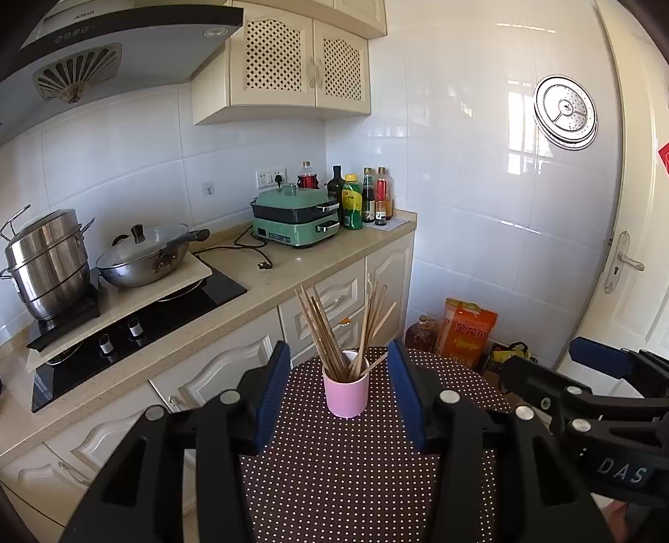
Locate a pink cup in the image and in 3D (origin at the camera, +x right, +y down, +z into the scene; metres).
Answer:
(346,396), at (0.021, 0.217, 0.421)

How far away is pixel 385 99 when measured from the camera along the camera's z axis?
1.08 meters

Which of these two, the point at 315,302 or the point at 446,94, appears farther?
the point at 446,94

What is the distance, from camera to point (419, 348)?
4.328ft

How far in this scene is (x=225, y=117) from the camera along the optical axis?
2.800 ft

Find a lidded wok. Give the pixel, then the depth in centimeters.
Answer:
(148, 255), 53.9 centimeters

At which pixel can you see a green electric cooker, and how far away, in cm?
(297,221), 91.2 cm

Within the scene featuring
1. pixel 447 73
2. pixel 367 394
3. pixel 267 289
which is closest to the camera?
pixel 367 394

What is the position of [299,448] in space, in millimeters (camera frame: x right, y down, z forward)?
(-64, 317, 393)

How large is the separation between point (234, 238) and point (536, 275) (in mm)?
1370

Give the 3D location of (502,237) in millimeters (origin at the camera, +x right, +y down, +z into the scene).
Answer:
(728, -153, 969)

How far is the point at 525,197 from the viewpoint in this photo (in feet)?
2.73

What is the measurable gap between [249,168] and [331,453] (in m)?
1.17

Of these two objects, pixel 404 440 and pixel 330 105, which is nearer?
pixel 404 440

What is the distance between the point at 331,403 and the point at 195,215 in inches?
37.41

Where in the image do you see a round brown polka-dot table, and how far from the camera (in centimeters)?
(357,473), 34.3 centimeters

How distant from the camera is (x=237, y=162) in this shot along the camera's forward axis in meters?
1.07

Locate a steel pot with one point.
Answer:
(45, 260)

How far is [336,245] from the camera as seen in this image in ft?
3.27

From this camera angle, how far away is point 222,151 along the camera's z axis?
39.32 inches

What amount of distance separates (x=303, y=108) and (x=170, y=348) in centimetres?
97.0

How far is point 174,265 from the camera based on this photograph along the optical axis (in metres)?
0.64

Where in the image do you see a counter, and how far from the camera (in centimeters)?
[293, 268], 83.3 centimeters
